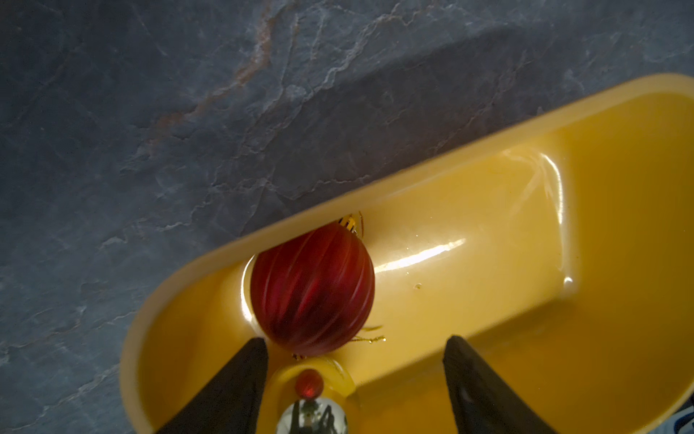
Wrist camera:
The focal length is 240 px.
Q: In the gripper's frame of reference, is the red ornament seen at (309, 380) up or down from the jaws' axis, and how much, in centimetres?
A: Down by 4.2 centimeters
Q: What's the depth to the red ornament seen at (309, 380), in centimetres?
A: 12.8 centimeters
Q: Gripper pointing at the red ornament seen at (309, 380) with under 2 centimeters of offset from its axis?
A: No
